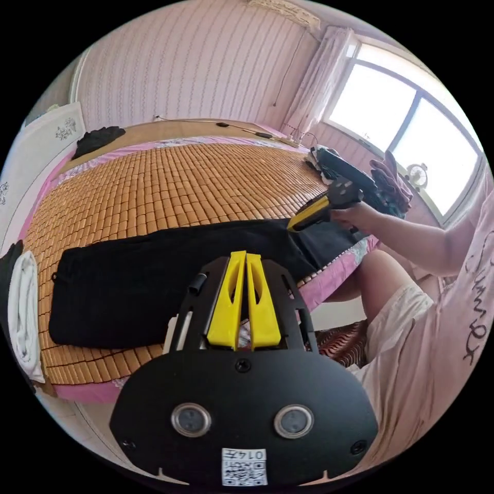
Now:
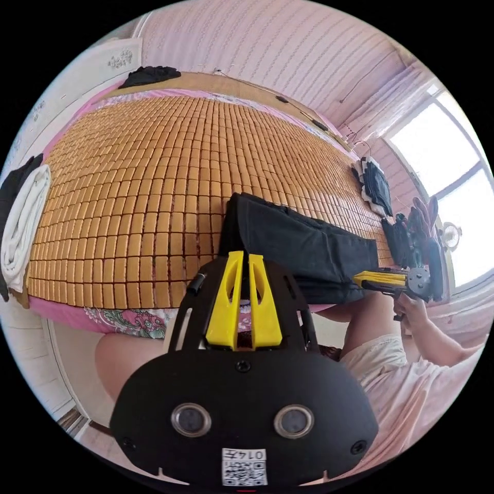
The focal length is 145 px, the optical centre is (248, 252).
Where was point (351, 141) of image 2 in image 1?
[296, 137]
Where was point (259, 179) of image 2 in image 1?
[230, 206]
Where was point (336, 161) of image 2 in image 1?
[289, 162]
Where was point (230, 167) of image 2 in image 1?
[202, 205]
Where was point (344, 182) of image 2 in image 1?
[304, 178]
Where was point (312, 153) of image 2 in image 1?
[266, 164]
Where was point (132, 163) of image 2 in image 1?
[112, 230]
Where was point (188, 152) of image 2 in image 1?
[159, 204]
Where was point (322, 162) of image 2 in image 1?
[278, 168]
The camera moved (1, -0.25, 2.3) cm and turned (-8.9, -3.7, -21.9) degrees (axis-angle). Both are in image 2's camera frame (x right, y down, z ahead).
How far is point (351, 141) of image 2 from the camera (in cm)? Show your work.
In image 1: (296, 137)
Lens distortion: too large to triangulate
Estimated depth ≈ 85.8 cm
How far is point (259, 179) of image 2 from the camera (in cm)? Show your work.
In image 1: (230, 206)
Lens distortion: too large to triangulate
Estimated depth ≈ 35.2 cm
